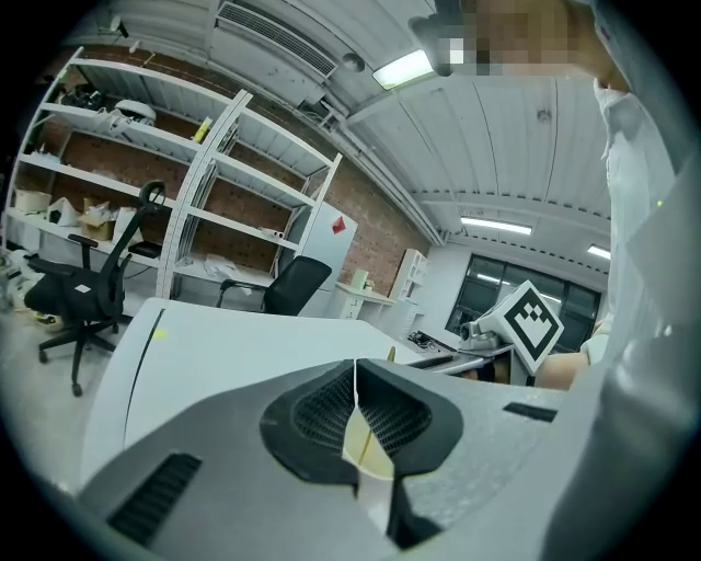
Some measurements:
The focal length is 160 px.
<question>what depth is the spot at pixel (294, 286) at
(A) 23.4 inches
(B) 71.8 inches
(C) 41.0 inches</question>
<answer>(C) 41.0 inches</answer>
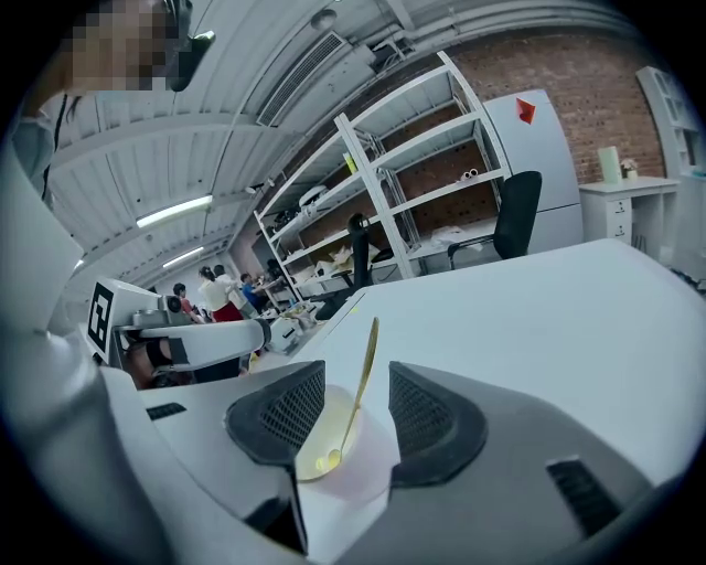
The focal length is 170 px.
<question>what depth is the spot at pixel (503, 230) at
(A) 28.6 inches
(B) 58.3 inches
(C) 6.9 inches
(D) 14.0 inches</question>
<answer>(A) 28.6 inches</answer>
